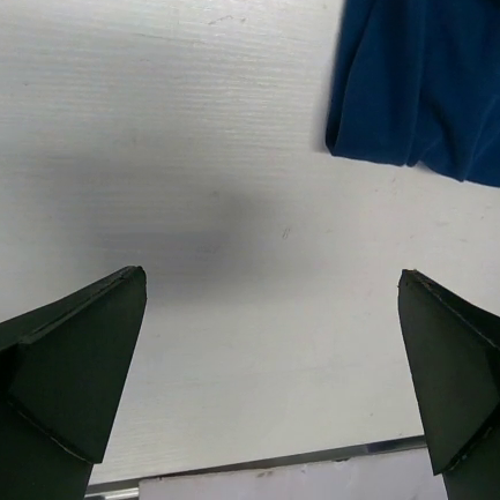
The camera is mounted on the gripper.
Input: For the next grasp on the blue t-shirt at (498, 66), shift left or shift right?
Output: Right.
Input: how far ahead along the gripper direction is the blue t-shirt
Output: Roughly 10.3 cm.
